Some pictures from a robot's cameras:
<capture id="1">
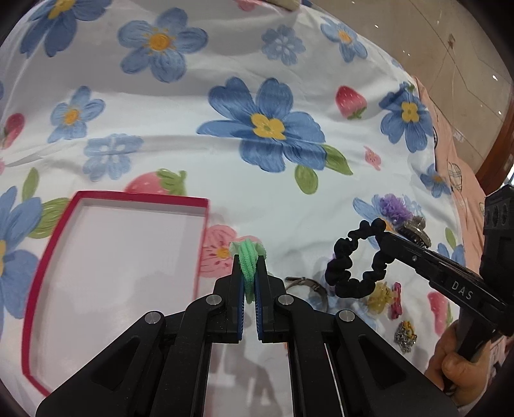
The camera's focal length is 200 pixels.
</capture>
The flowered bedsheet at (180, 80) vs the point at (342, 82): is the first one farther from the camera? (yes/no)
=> no
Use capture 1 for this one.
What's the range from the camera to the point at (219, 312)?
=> The depth is 73 mm.
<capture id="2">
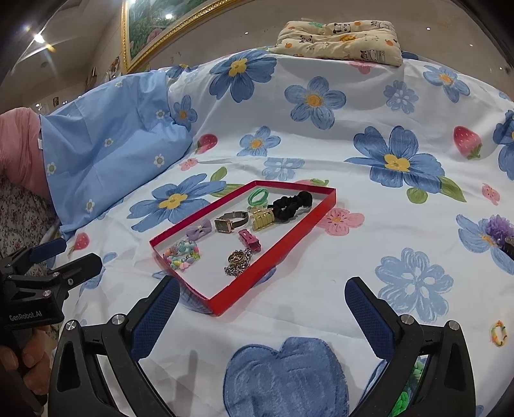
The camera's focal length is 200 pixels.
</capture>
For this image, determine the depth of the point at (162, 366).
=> 127 mm.
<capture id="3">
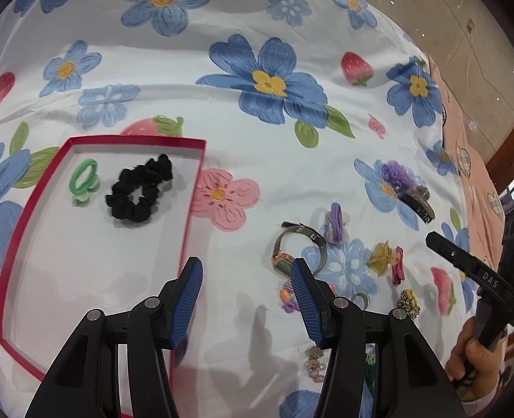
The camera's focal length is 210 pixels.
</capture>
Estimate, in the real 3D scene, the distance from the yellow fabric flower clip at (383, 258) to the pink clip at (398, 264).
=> Around 40 mm, point to point.
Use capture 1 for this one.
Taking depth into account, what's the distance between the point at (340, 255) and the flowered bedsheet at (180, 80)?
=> Around 402 mm.
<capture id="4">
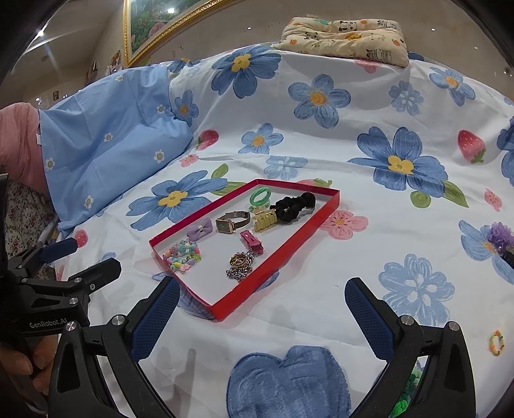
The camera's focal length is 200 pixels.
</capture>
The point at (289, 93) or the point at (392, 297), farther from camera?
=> Farther: the point at (289, 93)
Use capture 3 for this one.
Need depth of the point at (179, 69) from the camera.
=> 309 mm.
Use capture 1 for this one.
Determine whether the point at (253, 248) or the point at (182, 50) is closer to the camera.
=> It looks like the point at (253, 248) is nearer.
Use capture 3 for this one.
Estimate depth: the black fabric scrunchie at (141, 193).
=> Looks like 192 mm.
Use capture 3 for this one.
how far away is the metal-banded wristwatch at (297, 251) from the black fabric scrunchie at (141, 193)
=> I'd say 173 mm.
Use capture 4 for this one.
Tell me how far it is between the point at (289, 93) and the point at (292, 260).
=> I get 503 mm.
